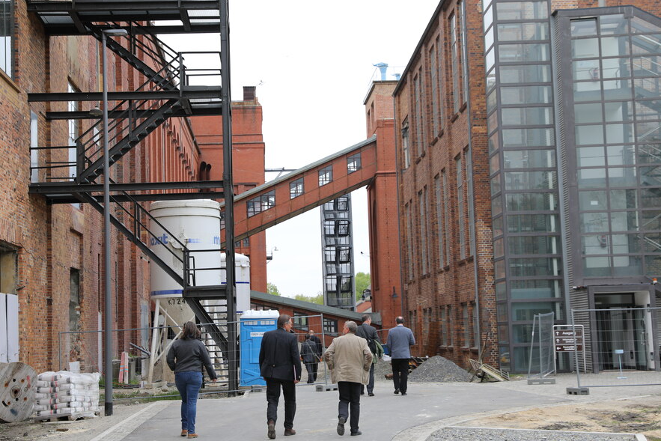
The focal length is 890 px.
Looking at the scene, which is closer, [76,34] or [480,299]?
[76,34]

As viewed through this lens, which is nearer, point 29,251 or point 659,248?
point 29,251

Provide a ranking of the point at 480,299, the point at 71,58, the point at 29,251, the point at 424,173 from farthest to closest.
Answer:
the point at 424,173 → the point at 480,299 → the point at 71,58 → the point at 29,251

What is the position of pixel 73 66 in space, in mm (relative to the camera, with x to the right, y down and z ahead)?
(-6854, -4117, 23638)

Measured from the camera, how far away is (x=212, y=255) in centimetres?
2661

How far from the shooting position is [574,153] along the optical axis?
25.2m

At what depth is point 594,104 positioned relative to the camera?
2547 cm

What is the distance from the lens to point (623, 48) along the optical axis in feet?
84.2

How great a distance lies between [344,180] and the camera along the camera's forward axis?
4979 cm

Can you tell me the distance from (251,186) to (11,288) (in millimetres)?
50207

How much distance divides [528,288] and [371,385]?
860 centimetres

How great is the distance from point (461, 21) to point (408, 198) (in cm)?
1519

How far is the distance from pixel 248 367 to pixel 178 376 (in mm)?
9297

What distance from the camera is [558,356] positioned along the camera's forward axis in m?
25.5

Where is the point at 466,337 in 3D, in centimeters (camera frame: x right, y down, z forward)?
(467, 401, 3084)

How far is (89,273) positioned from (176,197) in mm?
5322

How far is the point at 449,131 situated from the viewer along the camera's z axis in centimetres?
3236

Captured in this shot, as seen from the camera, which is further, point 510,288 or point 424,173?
point 424,173

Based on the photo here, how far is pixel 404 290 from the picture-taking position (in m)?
46.3

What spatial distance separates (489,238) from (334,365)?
639 inches

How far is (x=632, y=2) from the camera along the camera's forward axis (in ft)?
91.4

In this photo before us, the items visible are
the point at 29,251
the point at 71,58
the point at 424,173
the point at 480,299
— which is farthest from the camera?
the point at 424,173

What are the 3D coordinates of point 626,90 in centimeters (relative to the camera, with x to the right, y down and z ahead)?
(831, -367, 2540)
